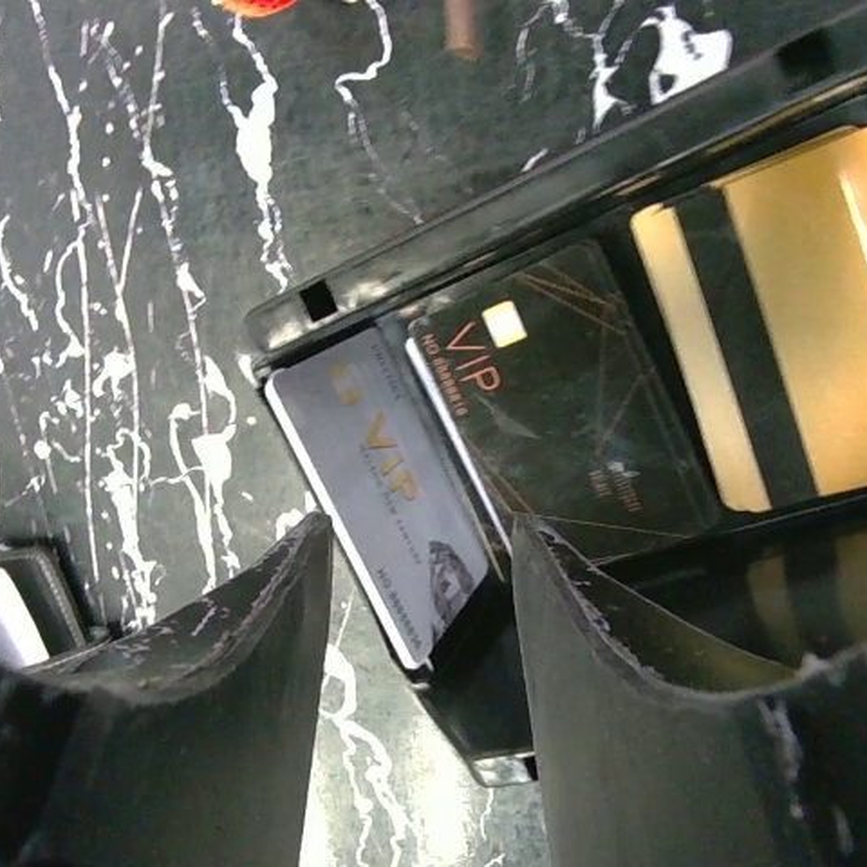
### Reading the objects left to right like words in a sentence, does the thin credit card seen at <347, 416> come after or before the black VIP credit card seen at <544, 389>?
before

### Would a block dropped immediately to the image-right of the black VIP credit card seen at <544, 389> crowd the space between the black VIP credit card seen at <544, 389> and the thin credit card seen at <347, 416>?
no

